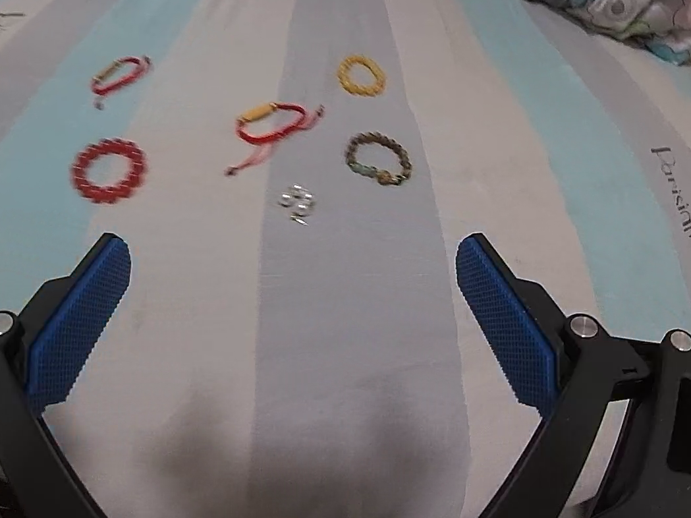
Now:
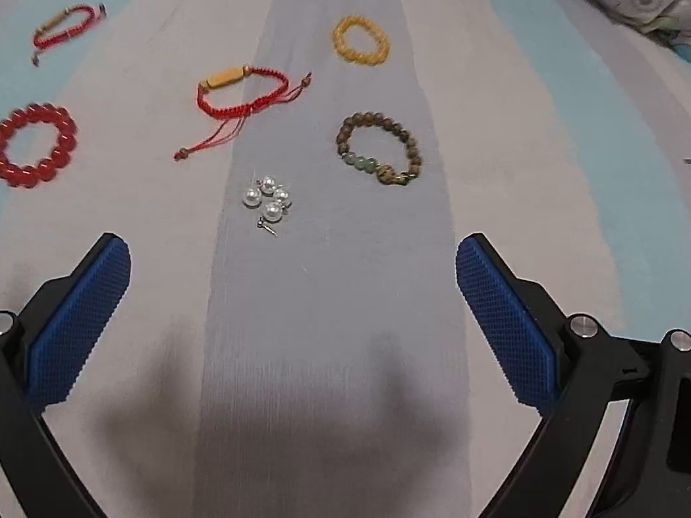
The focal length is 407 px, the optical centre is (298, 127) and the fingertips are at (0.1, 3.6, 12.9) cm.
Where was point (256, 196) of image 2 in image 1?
[288, 198]
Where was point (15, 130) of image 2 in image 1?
[92, 160]
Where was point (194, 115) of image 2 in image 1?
[236, 142]
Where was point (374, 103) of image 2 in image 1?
[373, 125]
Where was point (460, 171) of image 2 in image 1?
[443, 173]
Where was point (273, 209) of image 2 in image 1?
[302, 206]
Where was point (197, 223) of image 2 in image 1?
[247, 220]
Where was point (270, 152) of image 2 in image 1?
[296, 166]
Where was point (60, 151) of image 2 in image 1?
[134, 175]
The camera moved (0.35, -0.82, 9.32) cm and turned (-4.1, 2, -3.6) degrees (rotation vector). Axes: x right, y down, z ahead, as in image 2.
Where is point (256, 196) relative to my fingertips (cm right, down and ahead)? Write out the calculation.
Same point in image 1: (288, 198)
Lens distortion: small
Without the rotation = (288, 198) rotated by (4.1, -2, 3.6) degrees = (270, 167)
Disparity in y = 167 - 196 = -29 px
Pixels from centre = 167 - 127 = 40 px
Depth = (focal length * move down - pixels from centre * move ahead) / disparity = (407 * (-0.82) - 40 * 9.32) / (-29) = (-333.74 - 372.8) / (-29) = -706.54 / (-29) = 24.4 cm
Right of the camera = (x - centre x) * depth / focal length = (256 - 298) * 24.4 / 407 = -2.5 cm
Down from the camera = (y - centre y) * depth / focal length = (196 - 127) * 24.4 / 407 = 4.1 cm
From the fingertips = (right, down, depth) - fingertips = (-2.5, 4.1, 24.4) - (0.1, 3.6, 12.9) = (-2.6, 0.5, 11.5) cm
Between the fingers? no
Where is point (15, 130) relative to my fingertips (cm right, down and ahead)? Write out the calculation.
Same point in image 1: (92, 160)
Lens distortion: too large to triangulate
Estimated depth: about 25.5 cm
Right of the camera: about -21.5 cm
Down from the camera: about 0.2 cm
From the fingertips = (right, down, depth) - fingertips = (-21.5, 0.2, 25.5) - (0.1, 3.6, 12.9) = (-21.6, -3.4, 12.6) cm
Between the fingers? no
